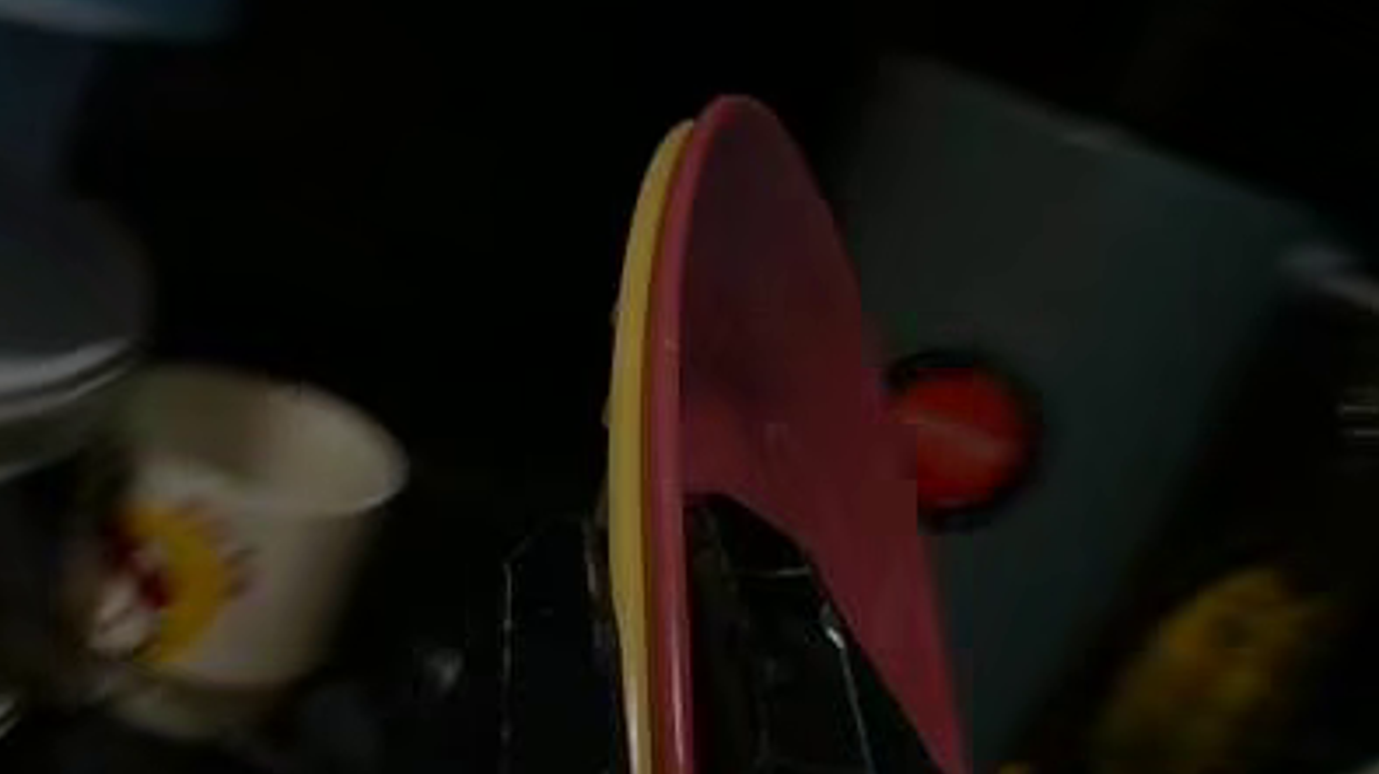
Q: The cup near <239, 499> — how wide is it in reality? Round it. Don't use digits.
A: seven centimetres
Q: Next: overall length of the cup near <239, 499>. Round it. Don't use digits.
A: eleven centimetres
